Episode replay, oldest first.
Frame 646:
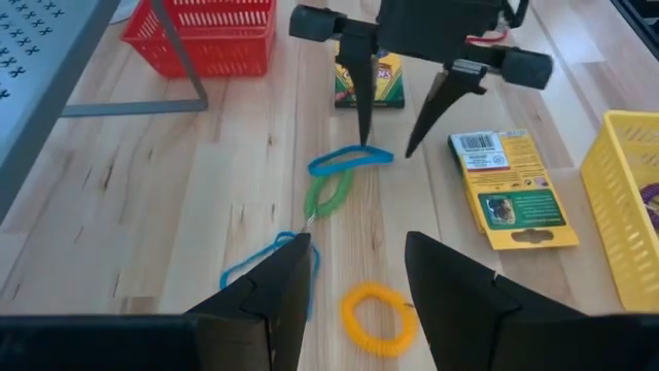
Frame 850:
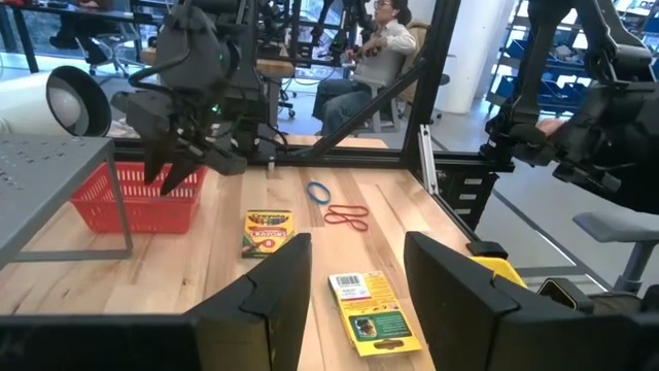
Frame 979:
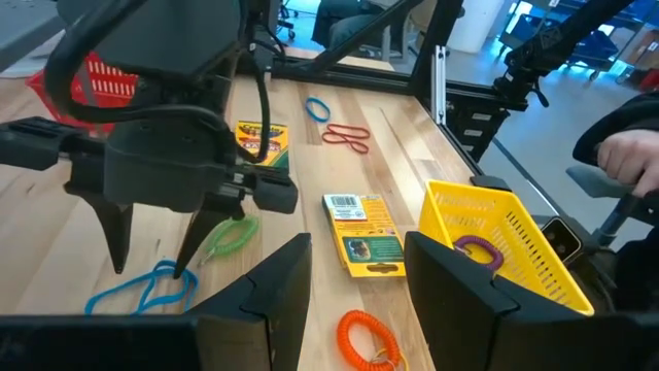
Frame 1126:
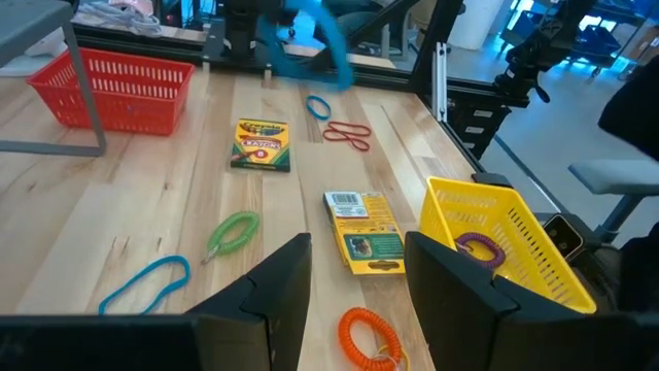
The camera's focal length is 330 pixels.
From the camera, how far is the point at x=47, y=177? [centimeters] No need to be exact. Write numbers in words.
Thirty-three centimetres.

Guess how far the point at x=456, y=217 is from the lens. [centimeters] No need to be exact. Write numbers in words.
Thirty-nine centimetres.

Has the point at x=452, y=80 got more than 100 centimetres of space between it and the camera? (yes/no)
No.

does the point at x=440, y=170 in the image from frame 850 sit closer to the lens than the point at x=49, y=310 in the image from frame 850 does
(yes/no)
No.

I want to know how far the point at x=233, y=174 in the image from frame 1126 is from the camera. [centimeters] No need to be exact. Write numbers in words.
Thirty-nine centimetres.

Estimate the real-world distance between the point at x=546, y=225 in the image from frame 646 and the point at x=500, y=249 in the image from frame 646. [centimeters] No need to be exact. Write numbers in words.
Five centimetres.

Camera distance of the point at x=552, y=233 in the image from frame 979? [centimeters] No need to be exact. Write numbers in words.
Thirty-seven centimetres.

